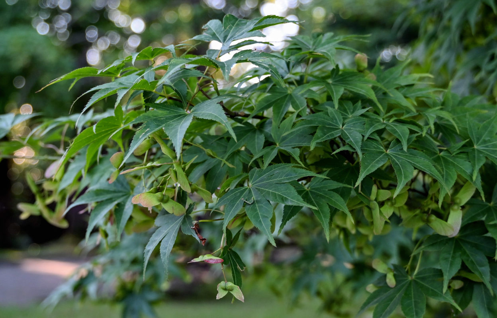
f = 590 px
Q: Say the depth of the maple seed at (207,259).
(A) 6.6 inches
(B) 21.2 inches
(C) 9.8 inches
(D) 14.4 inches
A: D
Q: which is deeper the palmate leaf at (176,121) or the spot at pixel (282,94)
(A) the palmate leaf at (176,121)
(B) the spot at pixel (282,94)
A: B
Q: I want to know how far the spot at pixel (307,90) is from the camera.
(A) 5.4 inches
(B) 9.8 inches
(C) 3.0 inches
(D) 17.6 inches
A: D
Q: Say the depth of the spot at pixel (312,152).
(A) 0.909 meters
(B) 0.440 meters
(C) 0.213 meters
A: B
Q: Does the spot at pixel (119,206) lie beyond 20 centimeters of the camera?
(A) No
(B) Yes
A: B
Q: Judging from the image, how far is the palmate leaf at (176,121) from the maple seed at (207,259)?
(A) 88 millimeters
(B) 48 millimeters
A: A
